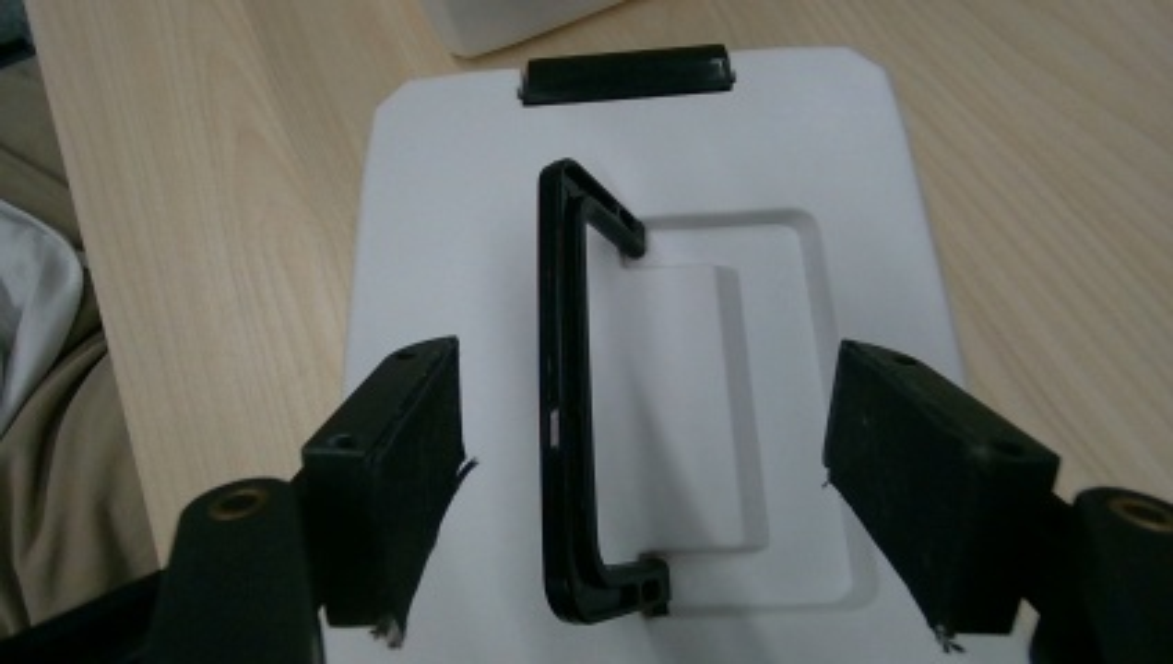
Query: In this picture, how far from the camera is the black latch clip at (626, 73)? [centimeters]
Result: 19.8cm
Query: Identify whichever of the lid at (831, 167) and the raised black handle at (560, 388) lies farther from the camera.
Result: the lid
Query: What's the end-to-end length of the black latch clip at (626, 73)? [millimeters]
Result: 68mm
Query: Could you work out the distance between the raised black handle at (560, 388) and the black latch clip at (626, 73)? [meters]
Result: 0.123m
